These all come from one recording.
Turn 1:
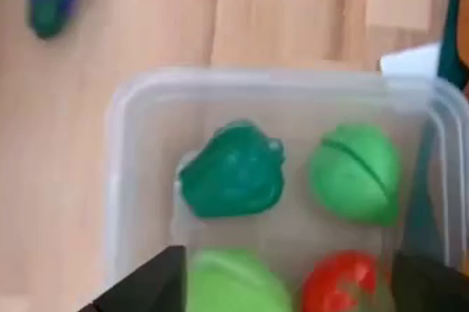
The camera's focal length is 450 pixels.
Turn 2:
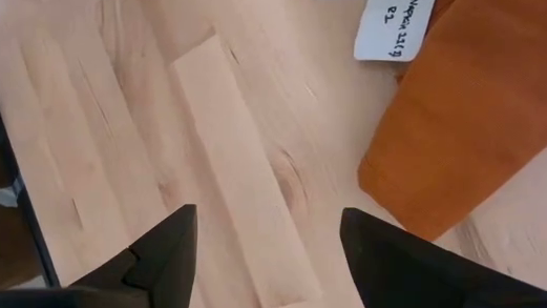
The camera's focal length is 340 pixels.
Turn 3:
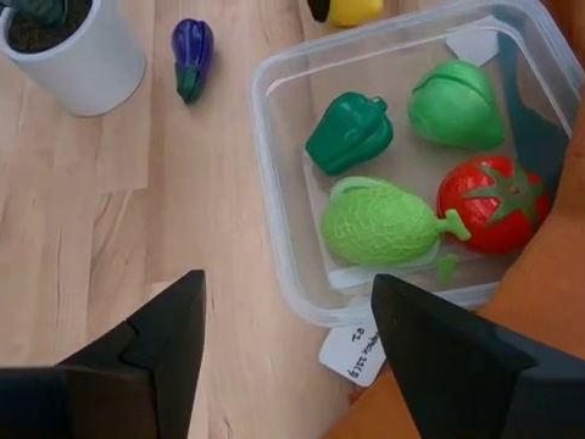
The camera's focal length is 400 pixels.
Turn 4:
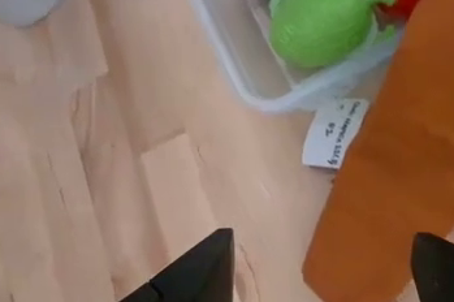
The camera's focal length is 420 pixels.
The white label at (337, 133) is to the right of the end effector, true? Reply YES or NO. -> YES
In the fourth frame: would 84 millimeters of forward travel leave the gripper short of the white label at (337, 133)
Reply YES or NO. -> YES
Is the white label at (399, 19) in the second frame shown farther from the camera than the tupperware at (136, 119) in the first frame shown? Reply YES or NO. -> NO
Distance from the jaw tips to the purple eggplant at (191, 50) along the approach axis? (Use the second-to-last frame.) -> approx. 255 millimeters
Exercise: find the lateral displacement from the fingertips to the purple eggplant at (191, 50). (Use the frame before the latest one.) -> 56 millimeters to the left
